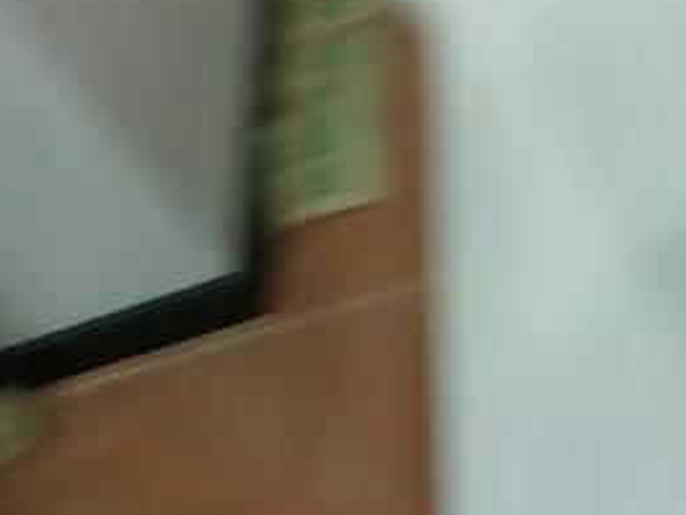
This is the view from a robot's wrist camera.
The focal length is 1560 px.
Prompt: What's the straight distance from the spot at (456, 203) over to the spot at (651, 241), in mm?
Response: About 56 millimetres, straight-line.

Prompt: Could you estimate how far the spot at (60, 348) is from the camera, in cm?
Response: I'd estimate 131.4 centimetres.

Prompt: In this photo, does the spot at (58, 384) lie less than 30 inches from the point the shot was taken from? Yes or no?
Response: No.

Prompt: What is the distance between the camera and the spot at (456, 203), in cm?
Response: Its depth is about 38.5 centimetres.

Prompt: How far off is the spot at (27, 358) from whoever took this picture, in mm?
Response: 1325 millimetres from the camera.

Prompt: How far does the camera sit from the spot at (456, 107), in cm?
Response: Its depth is about 40.3 centimetres.

